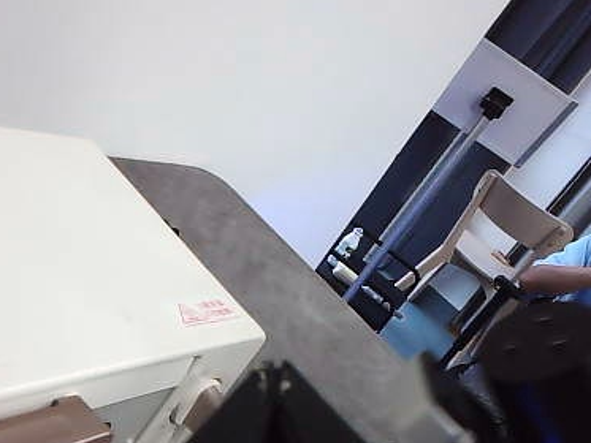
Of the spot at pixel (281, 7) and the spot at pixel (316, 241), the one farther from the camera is the spot at pixel (316, 241).
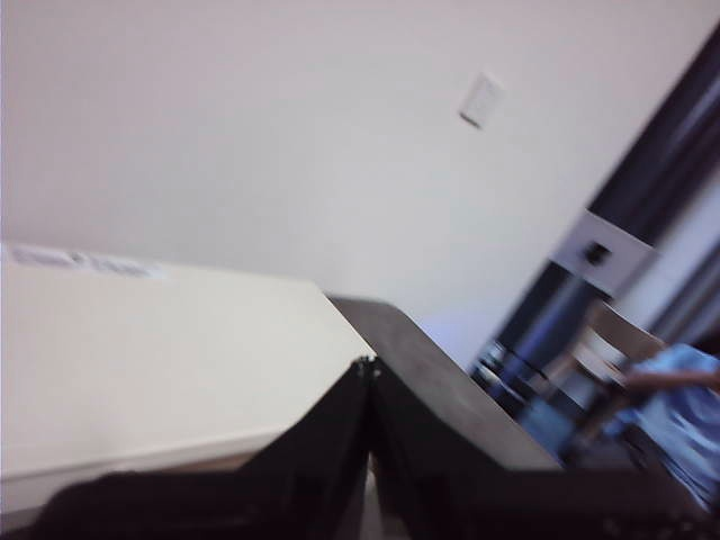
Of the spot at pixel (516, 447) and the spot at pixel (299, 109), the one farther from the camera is the spot at pixel (516, 447).
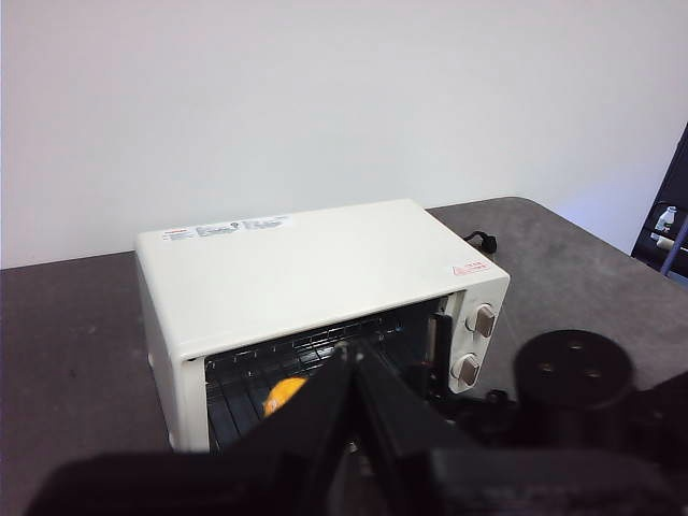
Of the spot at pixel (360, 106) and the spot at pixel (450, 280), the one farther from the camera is the spot at pixel (360, 106).
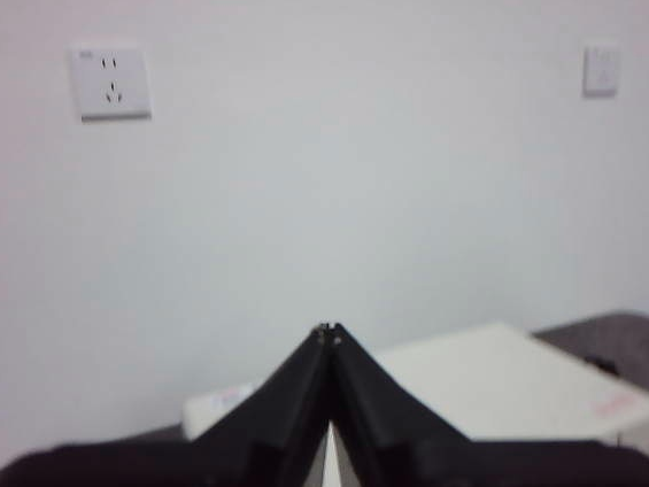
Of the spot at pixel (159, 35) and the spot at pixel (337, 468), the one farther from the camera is the spot at pixel (159, 35).
